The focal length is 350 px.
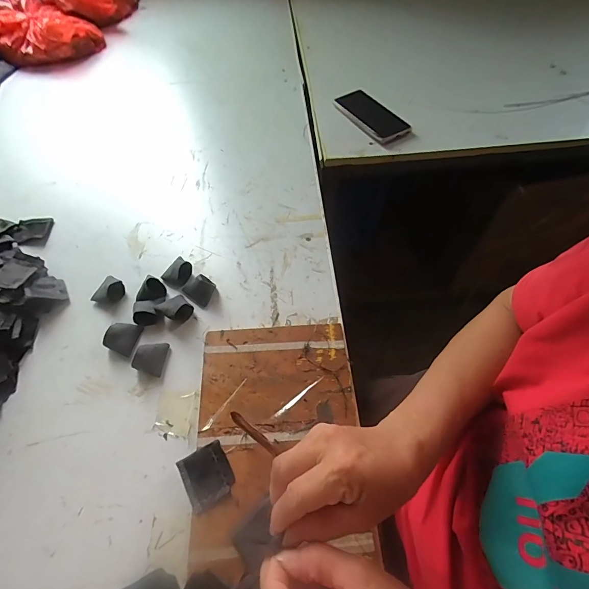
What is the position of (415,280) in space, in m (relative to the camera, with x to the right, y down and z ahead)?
(0.378, -0.044, 1.084)

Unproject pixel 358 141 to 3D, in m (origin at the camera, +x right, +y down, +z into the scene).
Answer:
(0.117, -0.279, 0.630)

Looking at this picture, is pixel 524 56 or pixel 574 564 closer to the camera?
pixel 574 564

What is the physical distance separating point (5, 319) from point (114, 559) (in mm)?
319

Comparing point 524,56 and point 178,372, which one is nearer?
point 178,372

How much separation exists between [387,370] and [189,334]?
3.341 ft

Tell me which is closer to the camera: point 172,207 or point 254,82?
point 172,207

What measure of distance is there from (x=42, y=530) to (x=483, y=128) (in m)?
1.18

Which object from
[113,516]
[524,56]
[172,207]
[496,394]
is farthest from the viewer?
[524,56]

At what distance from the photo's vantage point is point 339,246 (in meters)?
0.97

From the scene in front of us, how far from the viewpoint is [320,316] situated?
0.47 metres

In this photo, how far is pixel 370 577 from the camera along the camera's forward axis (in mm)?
209

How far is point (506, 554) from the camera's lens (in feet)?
0.84

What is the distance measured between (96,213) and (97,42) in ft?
1.80

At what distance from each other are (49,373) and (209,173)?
1.286ft

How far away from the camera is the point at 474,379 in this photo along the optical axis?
0.30 metres

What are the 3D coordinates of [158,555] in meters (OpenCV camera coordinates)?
(-0.133, 0.255, 0.339)

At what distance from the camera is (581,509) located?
0.660 ft

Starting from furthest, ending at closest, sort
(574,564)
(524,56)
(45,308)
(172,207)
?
(524,56) → (172,207) → (45,308) → (574,564)

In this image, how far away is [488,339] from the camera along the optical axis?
324 millimetres

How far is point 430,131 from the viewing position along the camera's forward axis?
36.64 inches

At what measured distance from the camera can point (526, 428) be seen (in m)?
0.25

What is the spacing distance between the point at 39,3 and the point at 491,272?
4.602 ft
